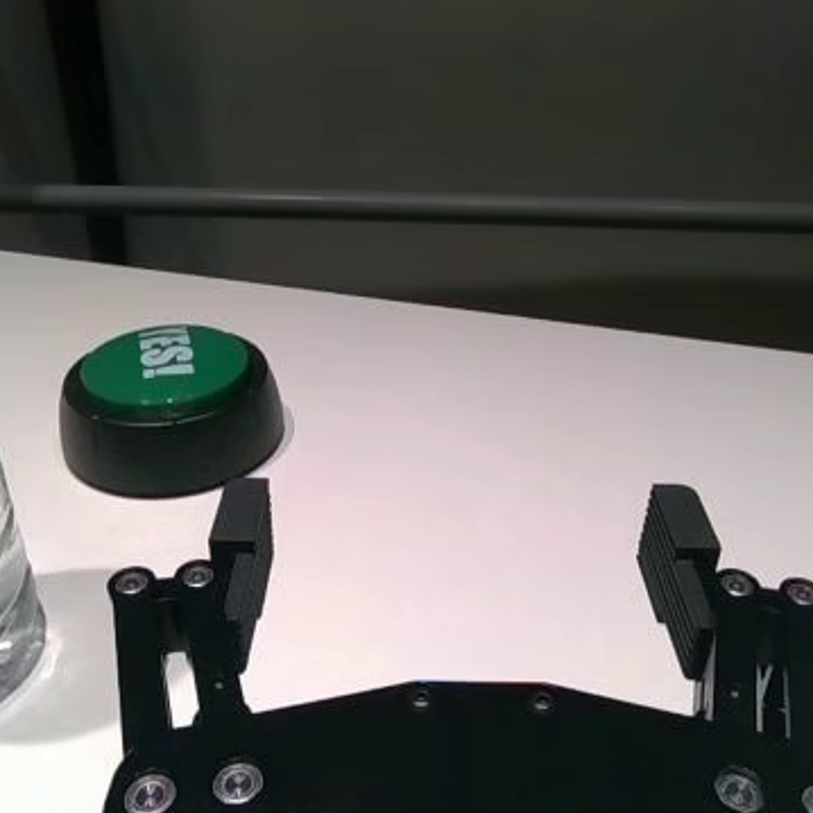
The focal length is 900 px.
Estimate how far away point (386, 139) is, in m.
0.950
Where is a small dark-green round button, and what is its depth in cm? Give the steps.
Pixel: (170, 408)
Endpoints: (62, 409), (281, 409)
Span in pixels = 281 - 62 = 219 px
Actual span ≈ 8.1 cm
Distance from the camera = focal length * actual span / span in pixels = 900 * 8.1 / 219 = 33.3 cm
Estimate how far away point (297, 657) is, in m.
0.266
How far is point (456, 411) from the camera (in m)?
0.383
